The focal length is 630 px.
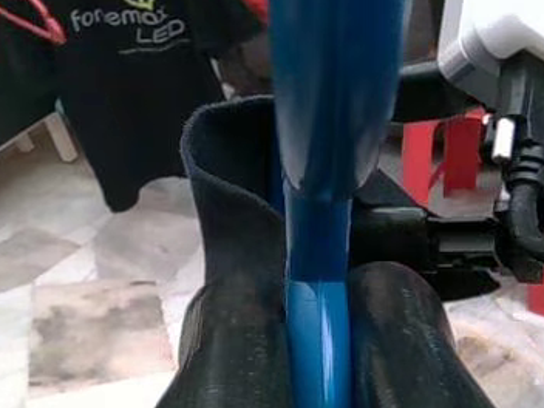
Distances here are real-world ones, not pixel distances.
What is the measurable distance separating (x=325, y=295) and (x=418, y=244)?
0.330 ft

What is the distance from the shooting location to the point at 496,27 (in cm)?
13.4

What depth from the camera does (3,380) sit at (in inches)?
49.66

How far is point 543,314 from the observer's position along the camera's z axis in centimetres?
113.2

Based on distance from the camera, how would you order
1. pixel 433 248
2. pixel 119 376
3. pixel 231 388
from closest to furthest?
pixel 231 388, pixel 433 248, pixel 119 376

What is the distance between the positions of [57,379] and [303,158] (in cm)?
129.7

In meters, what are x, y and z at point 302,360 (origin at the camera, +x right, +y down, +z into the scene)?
(0.004, 0.019, 0.075)

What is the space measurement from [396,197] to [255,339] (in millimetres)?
120

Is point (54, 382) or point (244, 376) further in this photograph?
point (54, 382)

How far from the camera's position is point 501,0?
0.439 ft

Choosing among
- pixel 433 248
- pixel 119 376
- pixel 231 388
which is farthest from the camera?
pixel 119 376

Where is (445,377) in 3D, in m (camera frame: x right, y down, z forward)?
(0.019, 0.019, 0.068)

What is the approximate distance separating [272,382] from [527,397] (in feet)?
3.510

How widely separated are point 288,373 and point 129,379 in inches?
47.36

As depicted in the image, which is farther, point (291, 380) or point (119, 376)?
point (119, 376)

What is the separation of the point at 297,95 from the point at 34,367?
135.7 cm

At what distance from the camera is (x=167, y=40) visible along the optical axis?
124.0 centimetres

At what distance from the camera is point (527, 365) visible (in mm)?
1054

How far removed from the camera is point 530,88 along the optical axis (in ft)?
0.441

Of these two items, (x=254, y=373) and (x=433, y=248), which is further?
(x=433, y=248)

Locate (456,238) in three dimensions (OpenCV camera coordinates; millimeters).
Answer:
(50, 10, 171)

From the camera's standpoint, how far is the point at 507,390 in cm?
102.3

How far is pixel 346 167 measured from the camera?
6.9cm
